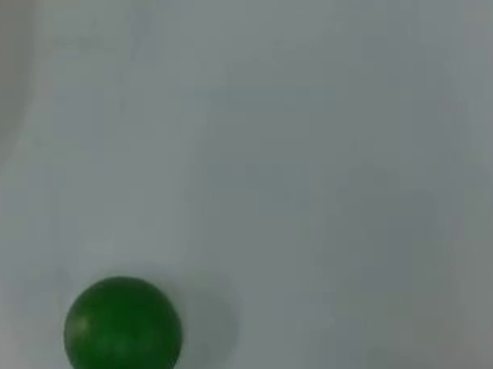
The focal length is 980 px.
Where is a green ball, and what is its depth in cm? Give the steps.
Location: (121, 336)
Edge pixels: (63, 336), (182, 336)
Size in the image = 182 - 63 = 119 px
True size ≈ 4.3 cm
Distance from the camera = focal length · true size / size in the image = 980 · 4.3 / 119 = 35.4 cm
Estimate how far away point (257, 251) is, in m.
0.391
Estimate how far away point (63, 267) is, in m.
0.395
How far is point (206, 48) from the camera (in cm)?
42.3
